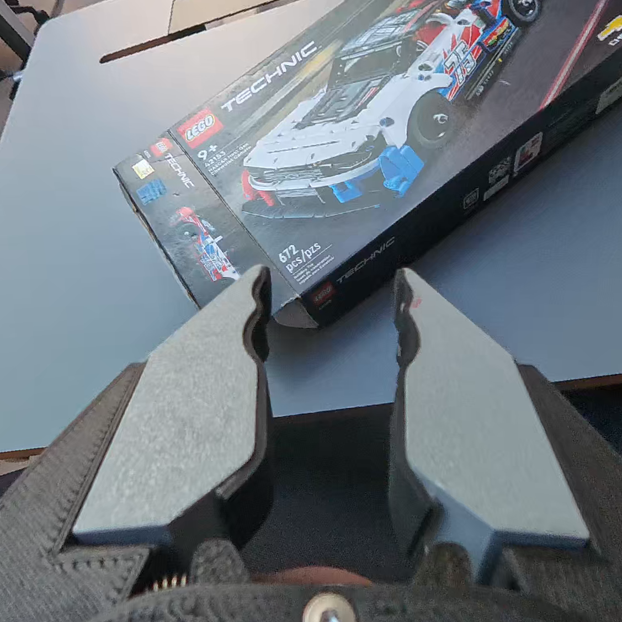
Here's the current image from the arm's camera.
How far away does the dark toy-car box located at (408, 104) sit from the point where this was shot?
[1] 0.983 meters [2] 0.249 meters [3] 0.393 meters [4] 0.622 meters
3

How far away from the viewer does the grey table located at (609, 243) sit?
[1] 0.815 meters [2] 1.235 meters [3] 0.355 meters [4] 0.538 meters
3

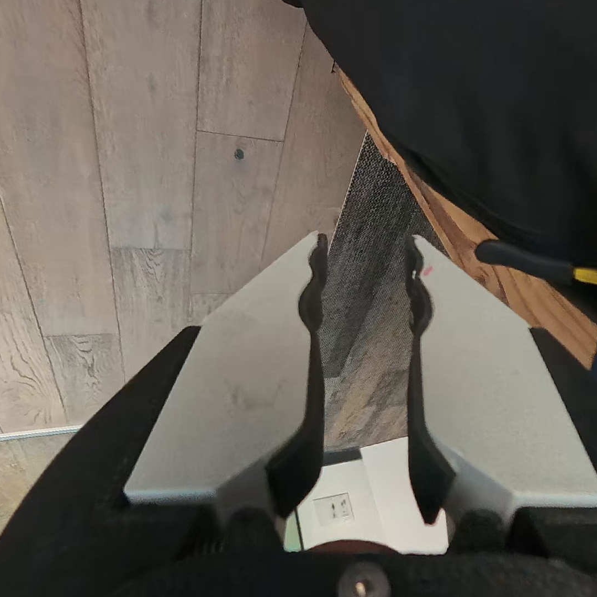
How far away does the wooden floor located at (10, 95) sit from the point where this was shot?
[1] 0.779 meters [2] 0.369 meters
1

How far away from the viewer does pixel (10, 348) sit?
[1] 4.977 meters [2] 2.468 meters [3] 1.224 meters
3

